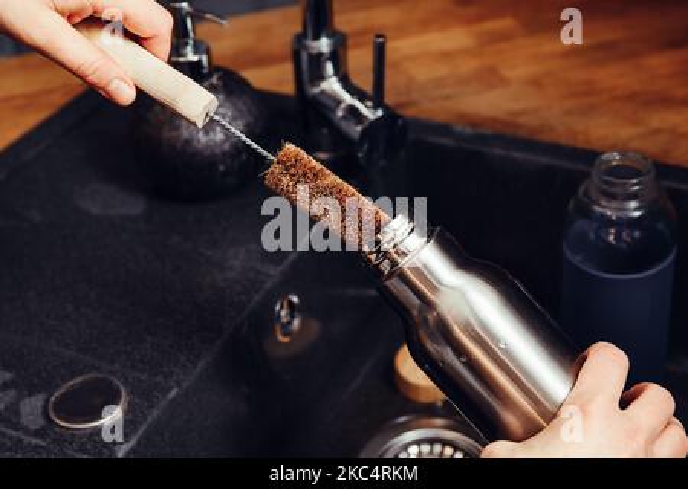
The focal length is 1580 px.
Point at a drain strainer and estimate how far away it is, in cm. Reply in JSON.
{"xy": [422, 440], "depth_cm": 140.1}
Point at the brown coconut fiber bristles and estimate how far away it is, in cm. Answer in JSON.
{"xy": [324, 187], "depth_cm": 107.4}
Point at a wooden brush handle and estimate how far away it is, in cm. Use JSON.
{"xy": [153, 75], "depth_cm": 110.4}
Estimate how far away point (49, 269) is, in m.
1.353
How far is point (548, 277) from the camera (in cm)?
147.2
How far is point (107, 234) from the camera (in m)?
1.394
